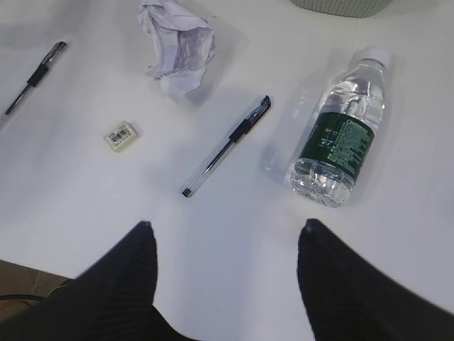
Question: If the column index for the bottle at column 340, row 136 were accidentally copied from the pen at column 227, row 145, would it be too small or too large, with columns numbered left to right?
Answer: too small

Question: Would an arrow drawn from the gripper pointing away from the bottle at column 340, row 136 aim to the right or left?
Answer: left

